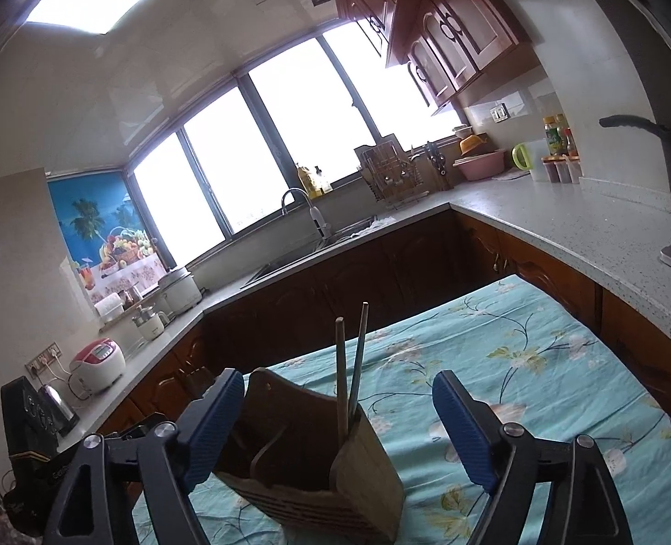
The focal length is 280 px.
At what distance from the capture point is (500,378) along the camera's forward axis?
0.905 ft

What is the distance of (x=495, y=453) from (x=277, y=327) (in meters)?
1.395

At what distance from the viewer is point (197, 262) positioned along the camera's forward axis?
1.998 m

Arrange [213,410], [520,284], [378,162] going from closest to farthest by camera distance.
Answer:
[213,410]
[520,284]
[378,162]

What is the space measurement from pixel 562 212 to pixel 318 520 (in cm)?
73.4

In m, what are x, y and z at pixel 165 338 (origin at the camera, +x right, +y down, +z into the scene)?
(-0.875, 0.322, 1.229)

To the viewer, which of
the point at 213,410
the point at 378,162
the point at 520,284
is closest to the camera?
the point at 213,410

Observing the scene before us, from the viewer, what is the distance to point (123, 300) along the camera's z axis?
1437 millimetres

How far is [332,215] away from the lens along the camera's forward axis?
1.742 m

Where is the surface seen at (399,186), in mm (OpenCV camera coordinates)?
(348, -472, 1467)

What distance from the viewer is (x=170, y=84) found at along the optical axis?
1.316 m

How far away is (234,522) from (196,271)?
81.13 inches

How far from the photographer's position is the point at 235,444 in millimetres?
210

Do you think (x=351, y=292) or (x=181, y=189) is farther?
(x=181, y=189)

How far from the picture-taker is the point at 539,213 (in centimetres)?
56.2

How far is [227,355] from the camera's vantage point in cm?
148.6

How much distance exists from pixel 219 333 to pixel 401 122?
67.48 inches

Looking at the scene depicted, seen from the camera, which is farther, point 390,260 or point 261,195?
point 261,195

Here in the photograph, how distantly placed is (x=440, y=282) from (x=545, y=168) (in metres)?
0.681

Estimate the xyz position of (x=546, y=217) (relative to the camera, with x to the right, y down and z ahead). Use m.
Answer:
(0.490, -0.140, 0.515)

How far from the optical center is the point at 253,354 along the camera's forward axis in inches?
57.60

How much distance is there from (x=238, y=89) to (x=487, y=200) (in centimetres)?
181.3
